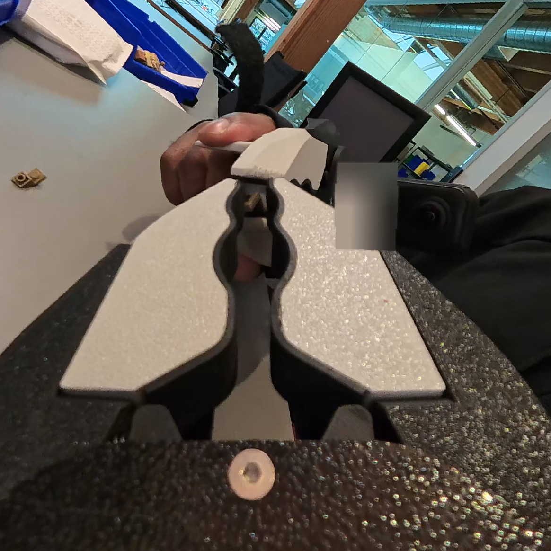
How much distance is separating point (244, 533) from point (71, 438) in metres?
0.029

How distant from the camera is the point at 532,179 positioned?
2.118 meters

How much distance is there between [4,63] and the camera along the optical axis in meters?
0.304

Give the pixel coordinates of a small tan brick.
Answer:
(251, 199)

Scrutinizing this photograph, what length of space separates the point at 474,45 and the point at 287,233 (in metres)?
3.563

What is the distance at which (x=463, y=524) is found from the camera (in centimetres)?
5.1

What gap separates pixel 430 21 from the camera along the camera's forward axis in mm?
4001

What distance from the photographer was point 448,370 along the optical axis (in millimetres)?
71

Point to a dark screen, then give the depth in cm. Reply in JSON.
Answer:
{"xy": [368, 124], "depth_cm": 87.4}

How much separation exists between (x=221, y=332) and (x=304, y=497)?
1.22 inches

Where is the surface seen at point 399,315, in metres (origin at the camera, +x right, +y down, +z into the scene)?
(0.024, 0.007, 0.080)

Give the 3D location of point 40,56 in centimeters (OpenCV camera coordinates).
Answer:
(-25.2, -23.6, 36.2)

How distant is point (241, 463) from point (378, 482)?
1.8 cm

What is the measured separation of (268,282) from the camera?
356 millimetres

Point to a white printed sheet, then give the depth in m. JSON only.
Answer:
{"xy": [78, 25], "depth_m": 0.391}

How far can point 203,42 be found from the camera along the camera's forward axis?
347.9cm

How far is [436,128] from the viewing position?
458.9cm
